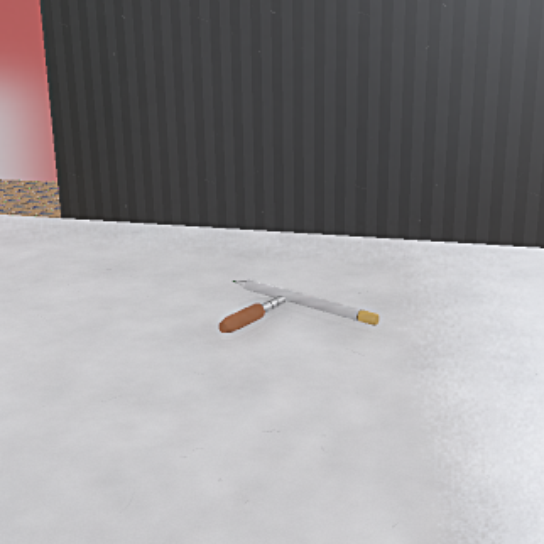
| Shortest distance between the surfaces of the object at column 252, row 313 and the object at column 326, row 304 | 0.8 cm |
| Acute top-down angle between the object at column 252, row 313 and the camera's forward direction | 35° |
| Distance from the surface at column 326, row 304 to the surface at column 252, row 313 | 5.7 cm |
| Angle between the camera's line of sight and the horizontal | 17° |
